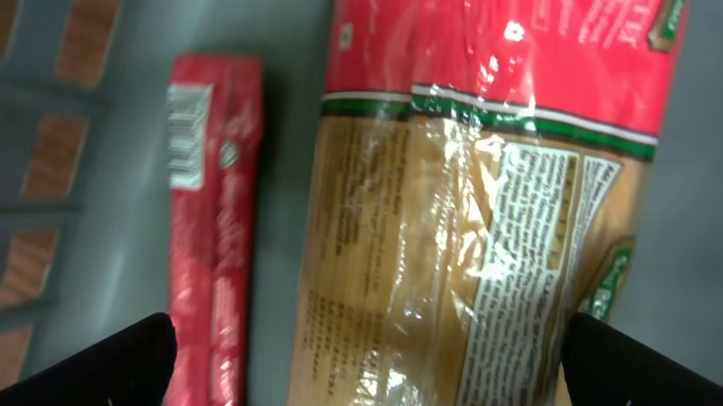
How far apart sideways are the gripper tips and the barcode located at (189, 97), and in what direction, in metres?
Around 0.051 m to the left.
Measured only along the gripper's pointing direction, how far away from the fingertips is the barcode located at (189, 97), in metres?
Close to 0.041 m.
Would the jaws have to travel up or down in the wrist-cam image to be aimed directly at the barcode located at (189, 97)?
Needs to go up.
